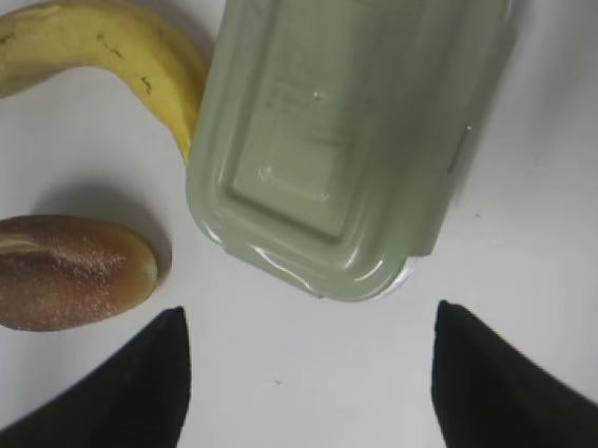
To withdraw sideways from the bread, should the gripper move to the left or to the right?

right

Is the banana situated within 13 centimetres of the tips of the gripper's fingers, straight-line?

no

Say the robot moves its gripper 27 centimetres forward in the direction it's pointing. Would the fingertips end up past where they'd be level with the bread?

yes

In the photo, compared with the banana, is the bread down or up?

down

